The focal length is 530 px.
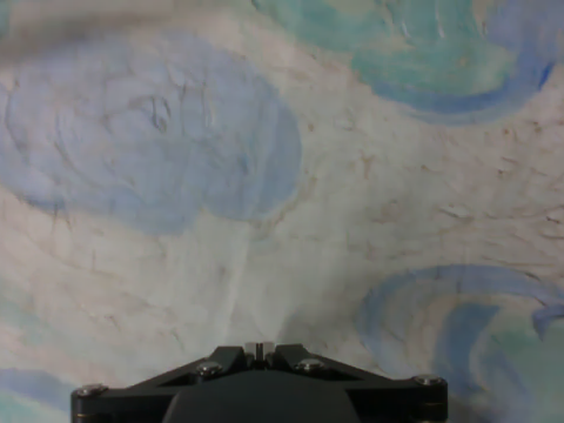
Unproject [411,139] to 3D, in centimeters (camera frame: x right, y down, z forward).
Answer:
(6.2, -3.4, 25.4)

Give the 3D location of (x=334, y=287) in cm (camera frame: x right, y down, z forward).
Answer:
(2.6, 3.8, 26.8)

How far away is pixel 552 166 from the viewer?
0.820 ft

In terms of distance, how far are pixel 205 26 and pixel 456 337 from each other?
0.640 feet

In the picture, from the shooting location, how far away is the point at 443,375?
0.269 metres

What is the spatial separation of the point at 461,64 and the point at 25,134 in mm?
217

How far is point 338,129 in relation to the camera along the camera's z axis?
256 mm

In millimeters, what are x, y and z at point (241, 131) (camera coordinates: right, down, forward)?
(-20, -40, 260)

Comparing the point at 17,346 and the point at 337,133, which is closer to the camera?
the point at 337,133

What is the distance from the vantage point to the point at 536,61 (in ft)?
0.799

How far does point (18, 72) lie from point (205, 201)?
0.113 m

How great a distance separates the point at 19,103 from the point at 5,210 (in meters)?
0.057

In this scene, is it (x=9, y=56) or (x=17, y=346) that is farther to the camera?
(x=17, y=346)

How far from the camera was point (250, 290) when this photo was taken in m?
0.272

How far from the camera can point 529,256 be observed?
257mm

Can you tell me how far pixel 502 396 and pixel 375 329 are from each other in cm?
7.0

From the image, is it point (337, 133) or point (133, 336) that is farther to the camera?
point (133, 336)

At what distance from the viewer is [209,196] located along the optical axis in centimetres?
26.6

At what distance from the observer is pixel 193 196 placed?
26.7 centimetres

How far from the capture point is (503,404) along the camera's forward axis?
0.878 feet

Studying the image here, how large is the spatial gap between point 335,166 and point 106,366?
16.2 cm
